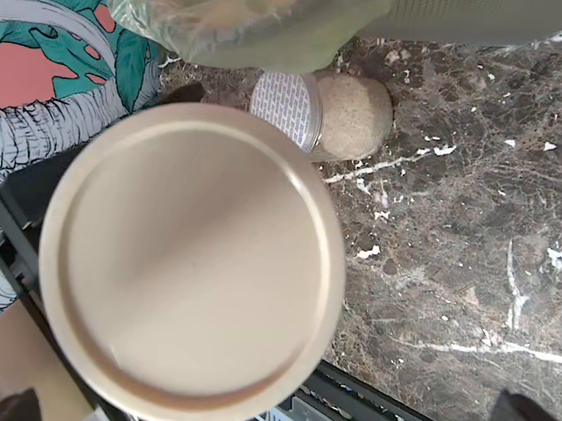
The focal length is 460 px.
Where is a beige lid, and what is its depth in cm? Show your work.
Pixel: (191, 241)
Edges: (40, 271), (343, 261)
Span in pixels = √((343 − 40)² + (271 − 261)²) = 303 px
Physical span ≈ 8.3 cm
Distance = focal length × physical span / span in pixels = 460 × 8.3 / 303 = 12.6 cm
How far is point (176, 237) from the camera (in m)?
0.122
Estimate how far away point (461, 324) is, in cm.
41.8
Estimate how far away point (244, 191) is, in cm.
11.9
